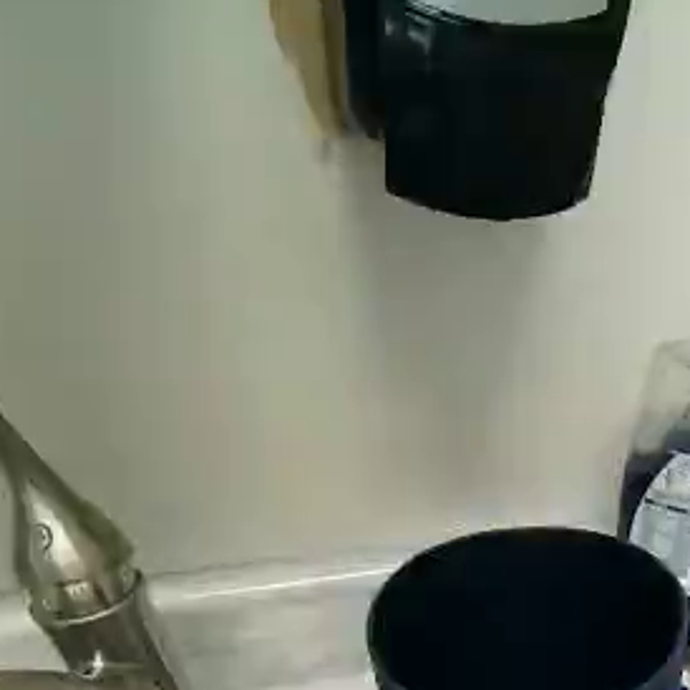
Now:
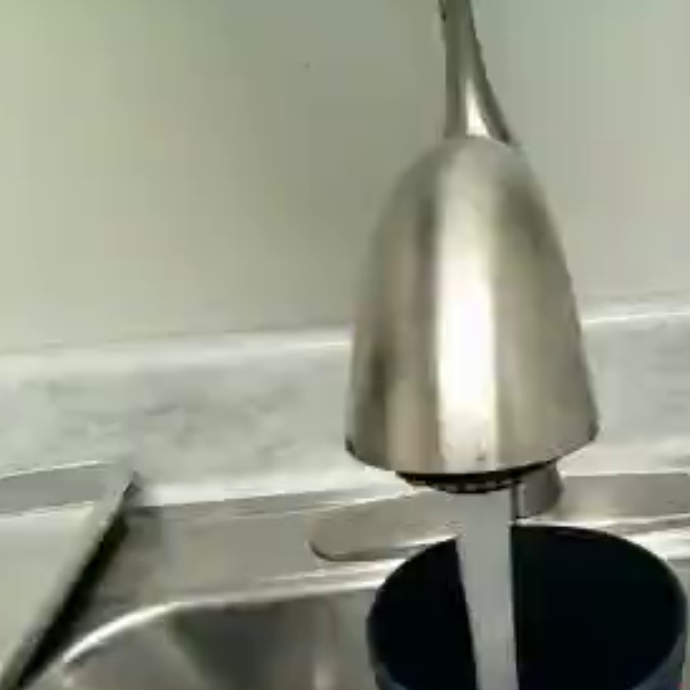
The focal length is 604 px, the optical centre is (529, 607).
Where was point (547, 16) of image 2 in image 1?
[164, 355]
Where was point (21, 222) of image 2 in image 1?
out of view
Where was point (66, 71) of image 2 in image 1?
out of view
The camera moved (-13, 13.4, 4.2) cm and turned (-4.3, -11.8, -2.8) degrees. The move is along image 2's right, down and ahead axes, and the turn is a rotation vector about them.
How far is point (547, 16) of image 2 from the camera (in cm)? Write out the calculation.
Match in image 1: (164, 355)
Lens distortion: too large to triangulate
Depth by eye ~ 30.3 cm
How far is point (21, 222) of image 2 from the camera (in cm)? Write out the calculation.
Match in image 1: out of view, so can't triangulate
Depth by eye ~ 33.8 cm
